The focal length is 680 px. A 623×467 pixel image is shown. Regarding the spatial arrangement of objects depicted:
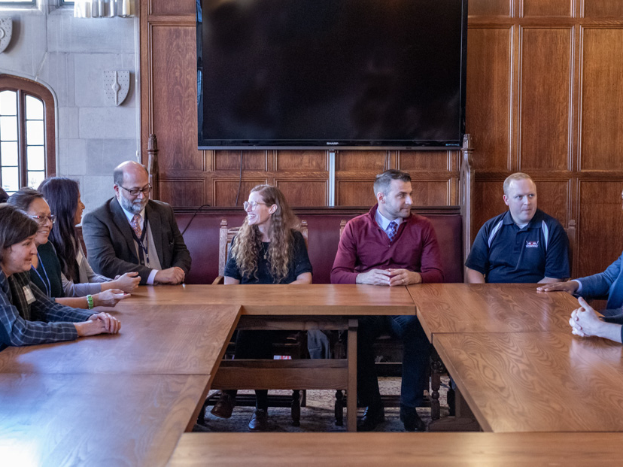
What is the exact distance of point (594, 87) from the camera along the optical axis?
17.7ft

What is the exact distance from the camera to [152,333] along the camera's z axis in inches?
93.1

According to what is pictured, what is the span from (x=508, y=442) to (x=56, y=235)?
2.51m

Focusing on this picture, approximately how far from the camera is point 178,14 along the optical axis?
545 cm

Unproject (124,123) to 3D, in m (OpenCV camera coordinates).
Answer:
(-1.55, -0.91, 5.75)

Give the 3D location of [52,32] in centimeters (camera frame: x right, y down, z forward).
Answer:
(-217, -169, 583)

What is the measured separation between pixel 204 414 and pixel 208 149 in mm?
2538

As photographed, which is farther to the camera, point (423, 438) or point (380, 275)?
point (380, 275)

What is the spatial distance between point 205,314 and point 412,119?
321cm

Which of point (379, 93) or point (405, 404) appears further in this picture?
point (379, 93)

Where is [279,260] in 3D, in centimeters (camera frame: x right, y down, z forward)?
(-17, 15, 369)

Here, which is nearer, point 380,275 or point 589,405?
point 589,405

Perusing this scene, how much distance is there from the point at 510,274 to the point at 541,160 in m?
1.92

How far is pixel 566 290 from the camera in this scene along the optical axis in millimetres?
3336

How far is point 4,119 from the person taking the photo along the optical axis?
613 centimetres

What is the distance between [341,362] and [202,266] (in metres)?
2.23

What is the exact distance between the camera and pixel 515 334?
2.32 m

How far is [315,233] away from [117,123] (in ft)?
6.64

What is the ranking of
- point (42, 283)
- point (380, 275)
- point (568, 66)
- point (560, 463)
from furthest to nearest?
point (568, 66)
point (380, 275)
point (42, 283)
point (560, 463)

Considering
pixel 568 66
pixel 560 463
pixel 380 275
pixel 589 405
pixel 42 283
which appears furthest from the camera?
pixel 568 66

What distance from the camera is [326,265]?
16.2ft

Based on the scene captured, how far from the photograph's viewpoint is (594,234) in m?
5.48

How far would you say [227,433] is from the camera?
1.50 meters
